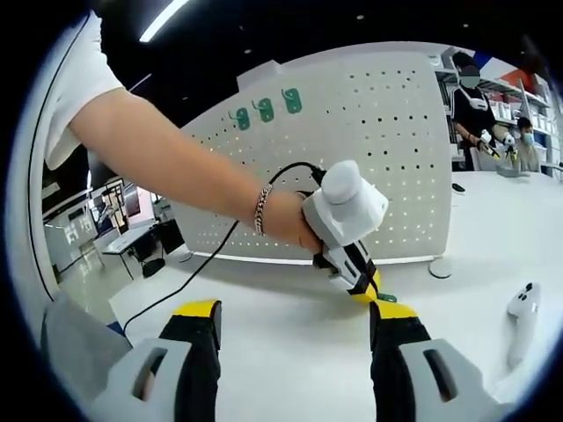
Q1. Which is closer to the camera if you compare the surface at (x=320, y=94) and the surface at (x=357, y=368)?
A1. the surface at (x=357, y=368)

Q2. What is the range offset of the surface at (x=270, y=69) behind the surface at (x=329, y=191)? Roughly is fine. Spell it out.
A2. two hundred nine centimetres

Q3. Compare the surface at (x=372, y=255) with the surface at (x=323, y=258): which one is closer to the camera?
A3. the surface at (x=323, y=258)

